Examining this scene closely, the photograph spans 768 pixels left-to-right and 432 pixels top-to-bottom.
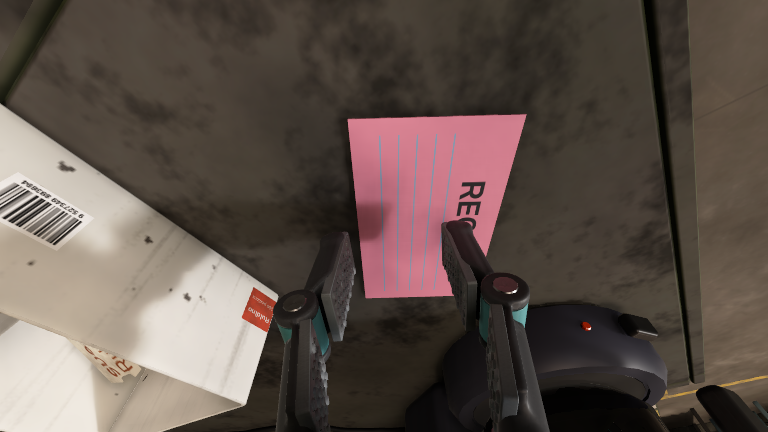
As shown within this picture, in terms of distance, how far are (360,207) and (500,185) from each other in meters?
0.072

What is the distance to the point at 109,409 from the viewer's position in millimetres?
213

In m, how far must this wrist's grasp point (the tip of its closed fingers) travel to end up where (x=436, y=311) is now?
0.107

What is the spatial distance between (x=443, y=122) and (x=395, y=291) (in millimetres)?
119

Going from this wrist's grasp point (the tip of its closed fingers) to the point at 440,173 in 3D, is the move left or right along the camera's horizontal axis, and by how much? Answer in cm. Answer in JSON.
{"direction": "right", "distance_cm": 2.1}

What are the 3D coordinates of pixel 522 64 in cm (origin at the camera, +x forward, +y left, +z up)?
(11.6, -5.4, 5.9)

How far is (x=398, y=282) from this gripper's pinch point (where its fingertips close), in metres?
0.066

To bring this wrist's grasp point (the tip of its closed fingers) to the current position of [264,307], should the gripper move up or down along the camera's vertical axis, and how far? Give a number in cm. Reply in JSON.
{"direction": "down", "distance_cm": 3.6}

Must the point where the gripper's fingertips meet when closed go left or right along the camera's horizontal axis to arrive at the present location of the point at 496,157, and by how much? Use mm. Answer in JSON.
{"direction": "right", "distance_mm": 46}

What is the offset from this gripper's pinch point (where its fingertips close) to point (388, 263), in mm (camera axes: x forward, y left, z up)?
(50, 3, -8)

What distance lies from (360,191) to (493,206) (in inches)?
2.78

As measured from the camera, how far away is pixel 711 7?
0.757m

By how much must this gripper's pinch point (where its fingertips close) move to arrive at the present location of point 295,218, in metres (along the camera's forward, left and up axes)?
(0.029, 0.055, 0.021)

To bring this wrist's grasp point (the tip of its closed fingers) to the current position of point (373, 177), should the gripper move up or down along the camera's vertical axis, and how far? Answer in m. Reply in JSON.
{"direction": "up", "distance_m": 0.041}

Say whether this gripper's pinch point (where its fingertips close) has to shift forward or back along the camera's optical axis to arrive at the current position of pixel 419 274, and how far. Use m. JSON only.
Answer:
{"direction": "forward", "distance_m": 0.057}

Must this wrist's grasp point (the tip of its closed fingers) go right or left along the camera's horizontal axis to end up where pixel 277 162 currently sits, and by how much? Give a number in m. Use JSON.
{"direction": "left", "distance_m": 0.057}

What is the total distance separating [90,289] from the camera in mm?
120

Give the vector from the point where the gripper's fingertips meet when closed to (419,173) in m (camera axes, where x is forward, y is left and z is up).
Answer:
(0.009, -0.011, 0.042)

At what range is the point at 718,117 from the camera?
941mm

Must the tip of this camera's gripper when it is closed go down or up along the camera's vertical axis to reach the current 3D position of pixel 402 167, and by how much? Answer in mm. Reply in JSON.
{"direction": "up", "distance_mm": 45}
